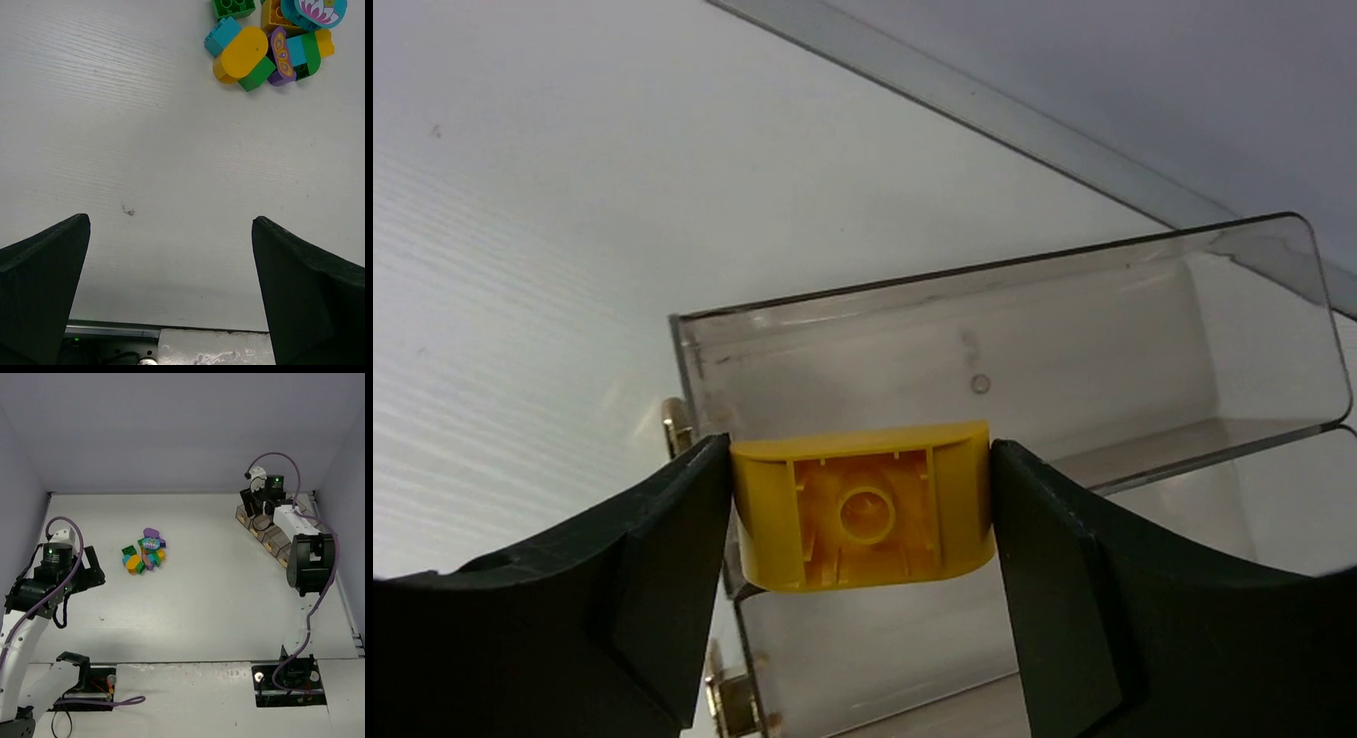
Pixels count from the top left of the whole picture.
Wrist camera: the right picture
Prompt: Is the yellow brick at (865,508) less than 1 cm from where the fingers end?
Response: no

